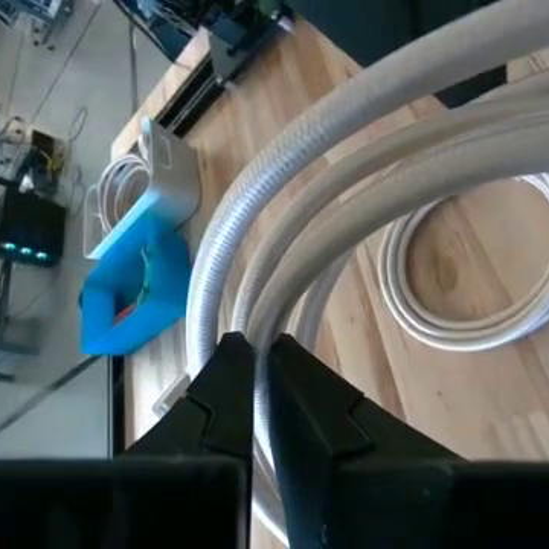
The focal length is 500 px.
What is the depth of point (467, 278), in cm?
35.1
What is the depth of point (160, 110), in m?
0.82
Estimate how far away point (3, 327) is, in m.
4.01
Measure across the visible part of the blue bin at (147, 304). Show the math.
Physical size ≈ 17.3 cm
Edge pixels: (135, 223), (135, 349)
Size in pixels = 349 - 223 = 126 px
